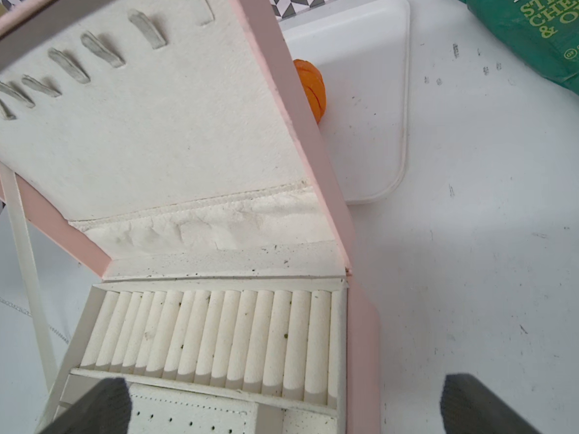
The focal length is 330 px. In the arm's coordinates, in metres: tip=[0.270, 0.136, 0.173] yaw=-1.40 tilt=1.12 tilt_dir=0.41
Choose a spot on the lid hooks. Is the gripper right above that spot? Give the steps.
Lid hooks: pixel (97, 48)
Going straight down, the gripper lands at: (349, 411)
Offset right in the picture ~ -0.062 m
Offset up in the picture ~ 0.121 m
Picture right, in the arm's axes = (cos(yaw), sin(yaw)) = (cos(-1.40), sin(-1.40)) = (0.170, -0.985)
Picture up, in the arm's axes = (-sin(yaw), cos(yaw)) = (0.985, 0.170)
Move = offset right * picture right + offset up * picture up = -0.062 * (0.170, -0.985) + 0.121 * (0.985, 0.170) = (0.109, 0.082) m
Goal = tip + move = (0.270, 0.136) + (0.109, 0.082) = (0.379, 0.218) m
Length of the move = sqrt(0.109**2 + 0.082**2) = 0.136 m
Lined up (within 0.02 m)? 0.136 >= 0.02, so no
